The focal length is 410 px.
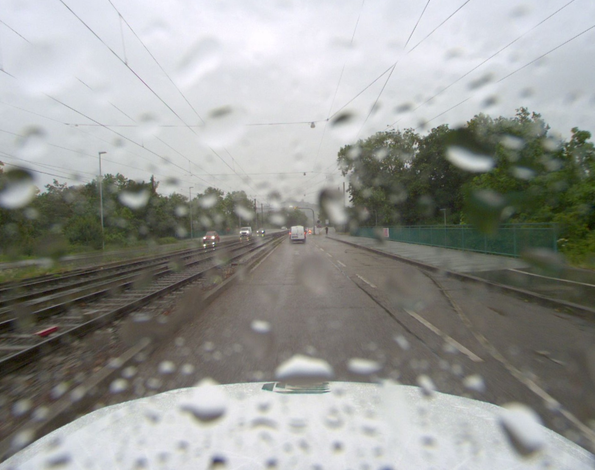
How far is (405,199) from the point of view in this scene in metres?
60.5

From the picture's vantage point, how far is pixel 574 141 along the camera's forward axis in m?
18.1

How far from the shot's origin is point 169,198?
69.9 m

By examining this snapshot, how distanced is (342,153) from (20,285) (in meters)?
57.0

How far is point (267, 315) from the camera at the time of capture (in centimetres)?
718

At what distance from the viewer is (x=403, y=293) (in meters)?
9.40

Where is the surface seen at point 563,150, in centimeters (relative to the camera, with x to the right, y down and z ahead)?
(1186, -373, 1847)

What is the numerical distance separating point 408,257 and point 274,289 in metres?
10.0

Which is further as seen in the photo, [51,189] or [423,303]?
[51,189]

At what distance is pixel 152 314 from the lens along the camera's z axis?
7.53m

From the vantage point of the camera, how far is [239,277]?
42.3 ft

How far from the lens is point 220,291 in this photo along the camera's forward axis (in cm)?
983

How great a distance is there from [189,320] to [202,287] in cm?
421

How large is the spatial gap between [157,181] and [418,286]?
6637 centimetres

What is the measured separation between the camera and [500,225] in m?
19.8

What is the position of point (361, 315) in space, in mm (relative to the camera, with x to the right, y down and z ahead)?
(1108, 1377, 7195)

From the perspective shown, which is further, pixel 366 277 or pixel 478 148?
pixel 478 148

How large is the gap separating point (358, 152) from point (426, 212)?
45.1 ft

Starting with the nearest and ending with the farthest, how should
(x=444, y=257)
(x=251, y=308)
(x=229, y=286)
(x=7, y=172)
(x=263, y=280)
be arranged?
(x=251, y=308) < (x=229, y=286) < (x=263, y=280) < (x=444, y=257) < (x=7, y=172)

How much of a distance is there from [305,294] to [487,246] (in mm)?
11871

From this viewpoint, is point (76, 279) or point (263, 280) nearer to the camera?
point (263, 280)

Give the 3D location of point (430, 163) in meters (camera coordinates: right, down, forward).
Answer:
(20.35, -10.82, 63.02)

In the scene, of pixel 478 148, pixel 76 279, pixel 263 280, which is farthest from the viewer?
pixel 478 148
